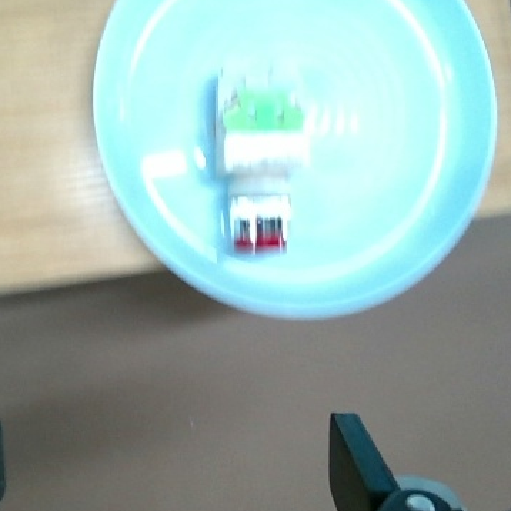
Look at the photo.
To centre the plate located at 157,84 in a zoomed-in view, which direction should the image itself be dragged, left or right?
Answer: right
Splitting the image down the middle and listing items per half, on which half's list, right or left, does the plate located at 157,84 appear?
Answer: left
